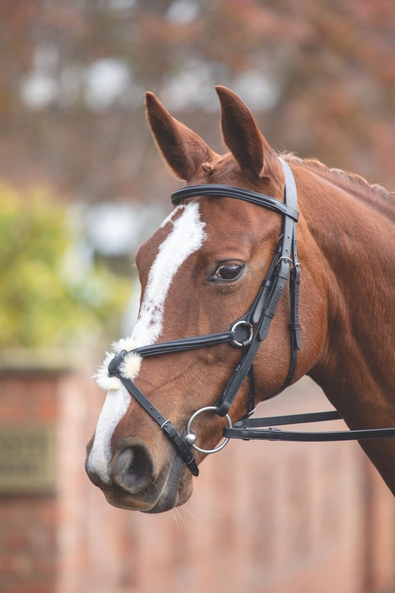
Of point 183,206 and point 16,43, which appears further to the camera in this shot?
point 16,43

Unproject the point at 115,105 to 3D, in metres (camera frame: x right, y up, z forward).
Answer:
(-1.32, 3.07, 22.34)

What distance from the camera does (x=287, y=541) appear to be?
1759cm

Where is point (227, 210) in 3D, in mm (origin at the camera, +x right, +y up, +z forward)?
(115, 331, 5352)

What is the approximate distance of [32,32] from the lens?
20.5 metres

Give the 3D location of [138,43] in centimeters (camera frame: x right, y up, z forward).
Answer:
(-89, 385, 2119)

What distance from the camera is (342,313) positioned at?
5621 mm

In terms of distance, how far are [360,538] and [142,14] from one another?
8544mm

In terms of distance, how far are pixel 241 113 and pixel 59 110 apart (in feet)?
55.5

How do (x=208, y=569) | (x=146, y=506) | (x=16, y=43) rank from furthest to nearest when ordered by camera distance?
(x=16, y=43) → (x=208, y=569) → (x=146, y=506)

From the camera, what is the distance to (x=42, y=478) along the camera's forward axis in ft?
39.8

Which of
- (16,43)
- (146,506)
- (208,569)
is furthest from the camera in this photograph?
(16,43)

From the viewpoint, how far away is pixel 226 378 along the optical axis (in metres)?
5.16

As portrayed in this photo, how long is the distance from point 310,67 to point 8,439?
1133cm

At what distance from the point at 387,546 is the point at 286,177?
54.5 ft

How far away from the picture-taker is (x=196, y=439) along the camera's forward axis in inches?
200

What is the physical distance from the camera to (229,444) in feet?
51.2

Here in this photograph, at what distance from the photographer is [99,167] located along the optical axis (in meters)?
23.2

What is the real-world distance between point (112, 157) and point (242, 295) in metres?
18.4

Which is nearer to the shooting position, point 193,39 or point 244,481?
point 244,481

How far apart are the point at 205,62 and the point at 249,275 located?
16542 mm

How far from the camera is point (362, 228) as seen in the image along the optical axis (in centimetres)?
568

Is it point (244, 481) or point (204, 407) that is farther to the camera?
point (244, 481)
